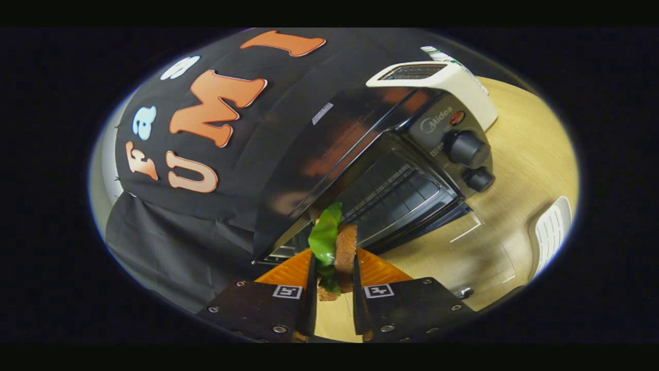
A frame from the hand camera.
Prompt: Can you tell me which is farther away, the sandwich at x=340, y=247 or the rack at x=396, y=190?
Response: I'd go with the rack.

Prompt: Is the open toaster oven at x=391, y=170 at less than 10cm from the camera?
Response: no

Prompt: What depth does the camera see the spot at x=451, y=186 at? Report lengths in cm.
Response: 13.7cm from the camera.

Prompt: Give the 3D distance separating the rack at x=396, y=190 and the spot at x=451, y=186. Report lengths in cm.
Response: The distance is about 10.0cm.

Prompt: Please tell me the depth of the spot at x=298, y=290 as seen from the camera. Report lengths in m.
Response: 0.070m or so.

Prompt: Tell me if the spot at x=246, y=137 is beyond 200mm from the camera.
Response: yes

